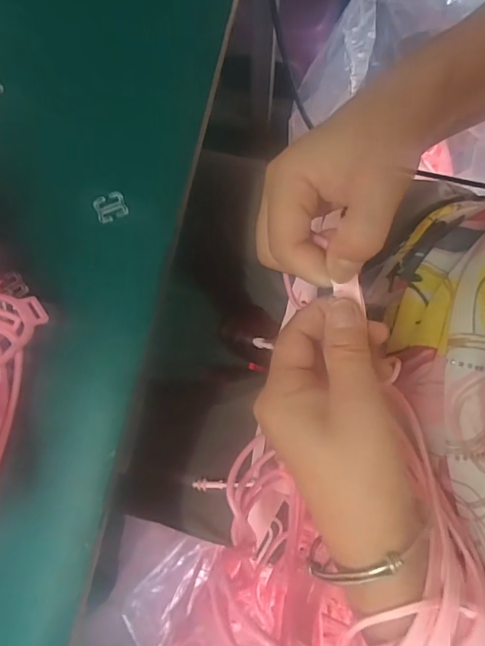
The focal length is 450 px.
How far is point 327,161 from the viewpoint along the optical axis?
8.17 inches

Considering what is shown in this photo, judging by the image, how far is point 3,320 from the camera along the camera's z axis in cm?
25.9

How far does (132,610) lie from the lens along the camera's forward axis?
0.457 meters

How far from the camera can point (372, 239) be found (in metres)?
0.201

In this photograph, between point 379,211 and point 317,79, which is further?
point 317,79

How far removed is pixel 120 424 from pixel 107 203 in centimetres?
70.3

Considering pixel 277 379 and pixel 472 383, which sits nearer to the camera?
pixel 277 379

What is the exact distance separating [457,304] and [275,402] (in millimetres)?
139

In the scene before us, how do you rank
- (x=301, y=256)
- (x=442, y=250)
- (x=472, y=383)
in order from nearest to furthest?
(x=301, y=256)
(x=472, y=383)
(x=442, y=250)

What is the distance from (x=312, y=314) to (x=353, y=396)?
4.9 cm

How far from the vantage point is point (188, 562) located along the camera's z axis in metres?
0.486

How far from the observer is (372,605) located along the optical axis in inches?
7.60

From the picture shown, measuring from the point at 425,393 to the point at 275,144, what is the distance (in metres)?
0.784

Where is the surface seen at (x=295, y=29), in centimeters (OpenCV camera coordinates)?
(10.1, -55.1, 82.5)

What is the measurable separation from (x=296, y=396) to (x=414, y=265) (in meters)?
0.192

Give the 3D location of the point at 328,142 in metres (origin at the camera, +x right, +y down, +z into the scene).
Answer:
(0.041, -0.085, 0.210)

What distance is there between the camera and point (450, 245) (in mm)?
325

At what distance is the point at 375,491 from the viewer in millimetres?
193

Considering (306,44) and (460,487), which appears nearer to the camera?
(460,487)

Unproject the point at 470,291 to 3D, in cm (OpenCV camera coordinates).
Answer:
(13.3, -1.9, 26.1)

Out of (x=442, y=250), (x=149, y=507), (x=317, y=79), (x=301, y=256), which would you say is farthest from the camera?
(x=317, y=79)

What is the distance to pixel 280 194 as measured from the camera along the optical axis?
219 mm

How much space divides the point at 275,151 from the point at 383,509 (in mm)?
873
